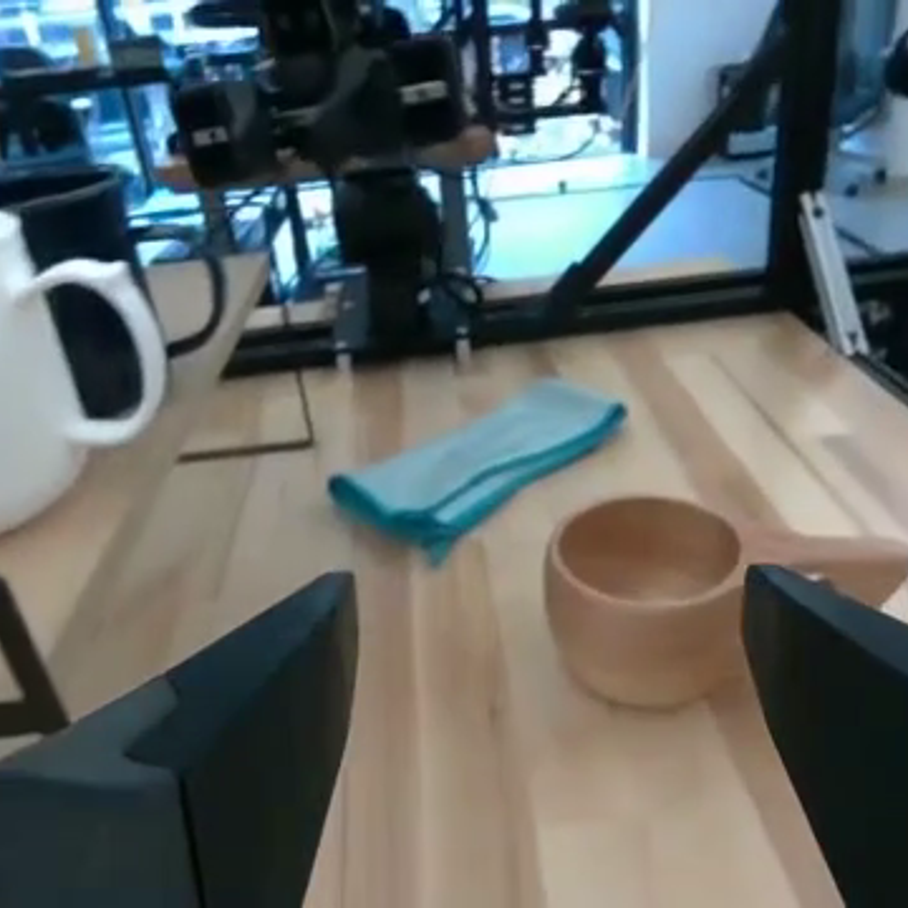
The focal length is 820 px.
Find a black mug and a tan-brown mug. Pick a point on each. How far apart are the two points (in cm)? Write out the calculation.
Black mug: pixel (66, 200), depth ≈ 29.5 cm
Tan-brown mug: pixel (649, 556), depth ≈ 41.2 cm
Offset in the image plane ≈ 27.7 cm
Depth offset = 41.2 - 29.5 = 11.7 cm
Straight-line distance = √(offset in the image plane² + depth offset²) = √(27.7² + 11.7²) = 30.1 cm
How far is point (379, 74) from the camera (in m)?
0.502
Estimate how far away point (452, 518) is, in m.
0.499
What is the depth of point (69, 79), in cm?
359.8
